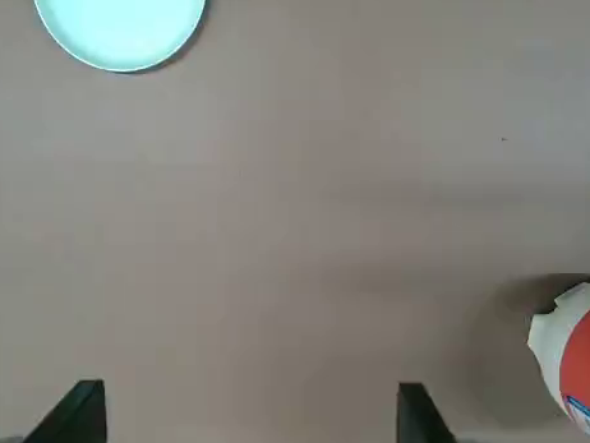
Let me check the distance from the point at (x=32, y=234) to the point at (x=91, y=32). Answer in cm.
24.3 centimeters.

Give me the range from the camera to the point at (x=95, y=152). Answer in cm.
56.5 centimeters.

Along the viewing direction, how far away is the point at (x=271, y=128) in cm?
56.5 centimeters.

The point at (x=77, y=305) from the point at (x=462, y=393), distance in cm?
48.5 centimeters.

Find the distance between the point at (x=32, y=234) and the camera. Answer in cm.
57.6 centimeters.

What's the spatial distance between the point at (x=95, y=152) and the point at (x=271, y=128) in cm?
20.5 centimeters.

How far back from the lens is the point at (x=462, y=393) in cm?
61.4 centimeters.

